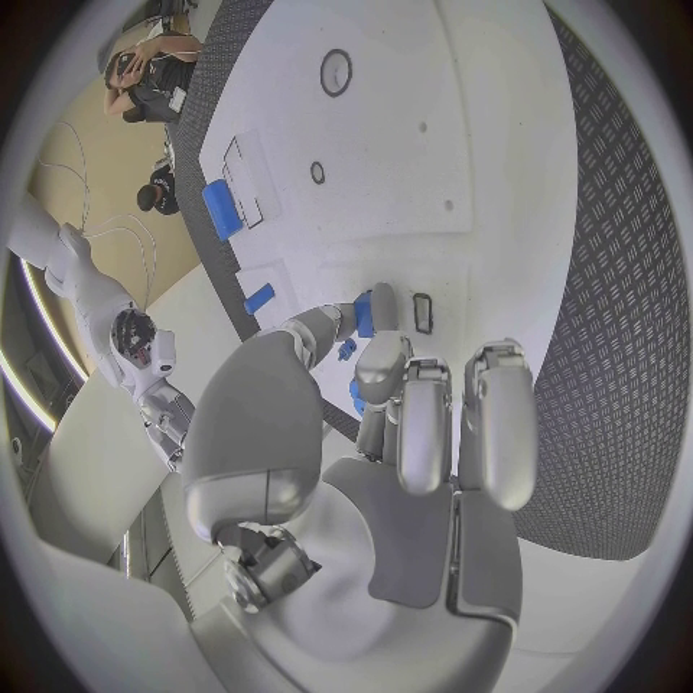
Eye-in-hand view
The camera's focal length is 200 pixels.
[request] I want to know how far pixel column 371, row 240 is from the camera. [cm] Just the number.
[reply] 11.3
[request] Work out how far pixel column 406, row 290 is from the camera's viewpoint. [cm] Just the number.
[reply] 11.5
[request] Is pixel column 260, row 221 nearer than 7 centimetres to the camera or not?
[reply] no
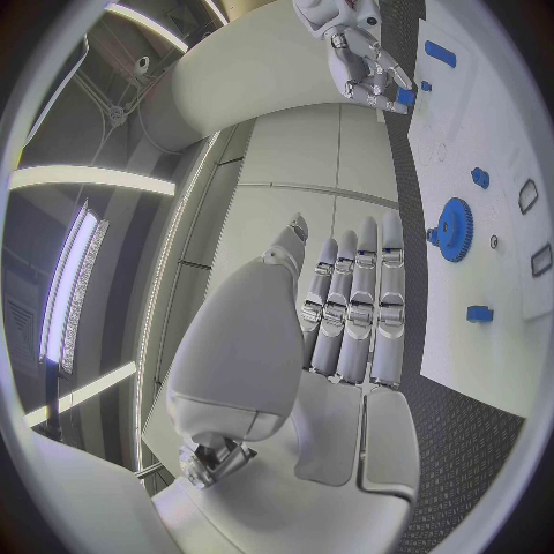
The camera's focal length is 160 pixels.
[request] I want to know how far pixel column 226, row 202 is from the camera. [cm] Just the number.
[reply] 161.2
[request] Work out how far pixel column 277, row 180 is from the camera's viewpoint. [cm] Just the number.
[reply] 109.2
[request] Is pixel column 200, row 126 nearer than 70 centimetres to the camera or not?
[reply] no
